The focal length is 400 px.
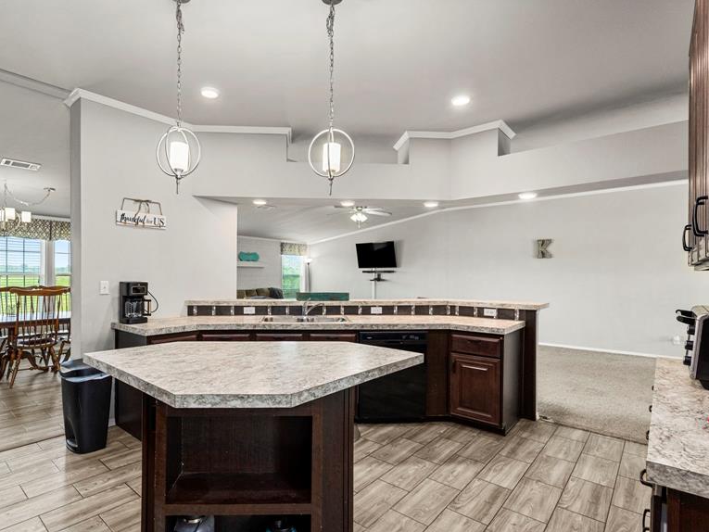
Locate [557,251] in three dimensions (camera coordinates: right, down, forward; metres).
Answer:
(3.12, -0.22, 6.67)

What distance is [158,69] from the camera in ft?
9.09

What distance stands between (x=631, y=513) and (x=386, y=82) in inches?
122

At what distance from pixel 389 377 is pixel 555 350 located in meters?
4.21

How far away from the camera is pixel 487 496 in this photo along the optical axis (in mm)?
2309

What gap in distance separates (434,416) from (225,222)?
8.85 ft

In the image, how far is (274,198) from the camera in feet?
13.2

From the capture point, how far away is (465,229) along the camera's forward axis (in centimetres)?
761

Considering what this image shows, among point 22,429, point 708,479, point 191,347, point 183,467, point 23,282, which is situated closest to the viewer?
point 708,479

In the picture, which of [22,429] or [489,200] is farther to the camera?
[489,200]

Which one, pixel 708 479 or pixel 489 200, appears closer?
pixel 708 479

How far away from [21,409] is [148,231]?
6.90ft

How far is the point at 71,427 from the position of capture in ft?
8.48

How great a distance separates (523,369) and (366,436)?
4.85 feet

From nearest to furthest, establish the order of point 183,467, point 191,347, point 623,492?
point 183,467, point 191,347, point 623,492

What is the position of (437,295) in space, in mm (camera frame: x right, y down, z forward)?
(1570, 573, 8026)

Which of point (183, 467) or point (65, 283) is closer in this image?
point (183, 467)

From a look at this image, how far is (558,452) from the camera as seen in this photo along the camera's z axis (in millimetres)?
2945

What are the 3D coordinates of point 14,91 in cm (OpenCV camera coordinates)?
(-263, -135, 282)

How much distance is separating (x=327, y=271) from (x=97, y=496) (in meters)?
8.46

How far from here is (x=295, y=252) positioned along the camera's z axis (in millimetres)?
10852

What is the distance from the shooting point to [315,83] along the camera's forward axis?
312 centimetres

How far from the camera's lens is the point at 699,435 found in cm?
111
